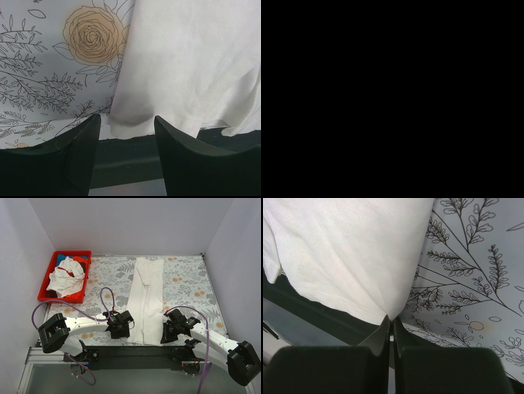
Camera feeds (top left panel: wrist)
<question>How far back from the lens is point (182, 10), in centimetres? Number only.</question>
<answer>10.8</answer>
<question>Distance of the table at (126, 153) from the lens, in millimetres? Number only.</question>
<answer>209</answer>
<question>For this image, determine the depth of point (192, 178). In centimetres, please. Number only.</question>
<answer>6.1</answer>
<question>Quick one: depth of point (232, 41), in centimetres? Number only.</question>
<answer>12.6</answer>
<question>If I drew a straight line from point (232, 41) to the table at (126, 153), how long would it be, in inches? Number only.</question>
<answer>6.5</answer>
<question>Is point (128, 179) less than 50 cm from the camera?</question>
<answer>Yes.</answer>
